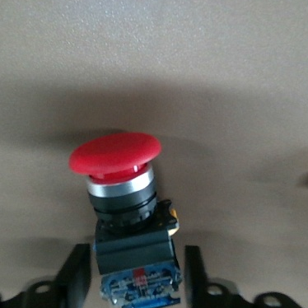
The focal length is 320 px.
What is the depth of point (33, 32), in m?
0.139
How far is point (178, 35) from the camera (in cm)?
14.3
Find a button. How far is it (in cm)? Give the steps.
Location: (117, 155)
Edges: (68, 162), (162, 147)
Size in the image = √((162 - 68)² + (162 - 147)²) = 95 px
Real size ≈ 3.9 cm
Distance from the camera = focal length · real size / size in the image = 320 · 3.9 / 95 = 13.1 cm
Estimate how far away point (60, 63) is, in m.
0.143
